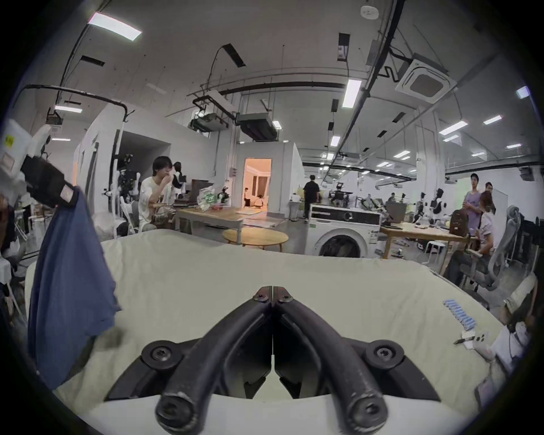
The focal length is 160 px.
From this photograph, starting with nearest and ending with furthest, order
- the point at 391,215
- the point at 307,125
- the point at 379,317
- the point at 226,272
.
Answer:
the point at 379,317
the point at 226,272
the point at 391,215
the point at 307,125

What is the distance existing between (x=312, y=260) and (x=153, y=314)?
76.2 centimetres

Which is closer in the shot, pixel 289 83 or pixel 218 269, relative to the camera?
pixel 218 269

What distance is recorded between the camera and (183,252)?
751 mm

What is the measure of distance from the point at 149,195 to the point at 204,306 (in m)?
1.455

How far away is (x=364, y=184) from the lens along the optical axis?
7.023 meters

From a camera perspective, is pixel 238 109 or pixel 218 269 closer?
pixel 218 269

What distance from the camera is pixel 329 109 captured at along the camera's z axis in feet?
19.855

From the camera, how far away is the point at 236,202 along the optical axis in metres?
6.569

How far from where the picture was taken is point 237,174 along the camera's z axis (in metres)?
6.432

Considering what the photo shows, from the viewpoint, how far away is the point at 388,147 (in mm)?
6355

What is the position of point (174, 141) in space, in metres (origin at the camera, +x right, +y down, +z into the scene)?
(-3.034, -2.371, 4.071)

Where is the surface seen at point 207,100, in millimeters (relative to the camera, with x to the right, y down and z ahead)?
(-2228, -4078, 4339)

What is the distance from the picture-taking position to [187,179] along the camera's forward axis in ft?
15.860

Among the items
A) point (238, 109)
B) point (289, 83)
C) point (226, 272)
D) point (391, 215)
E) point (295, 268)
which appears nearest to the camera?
point (226, 272)

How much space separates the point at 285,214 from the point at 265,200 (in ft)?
3.949

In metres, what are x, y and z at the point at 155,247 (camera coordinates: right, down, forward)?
(-0.646, 0.164, 0.738)

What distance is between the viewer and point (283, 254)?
0.935 metres

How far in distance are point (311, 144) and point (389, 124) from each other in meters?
4.330

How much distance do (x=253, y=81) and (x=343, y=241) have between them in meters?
5.905

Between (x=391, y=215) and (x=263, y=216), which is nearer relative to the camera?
(x=391, y=215)

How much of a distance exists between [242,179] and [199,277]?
6.240 m

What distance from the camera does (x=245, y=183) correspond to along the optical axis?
6869mm
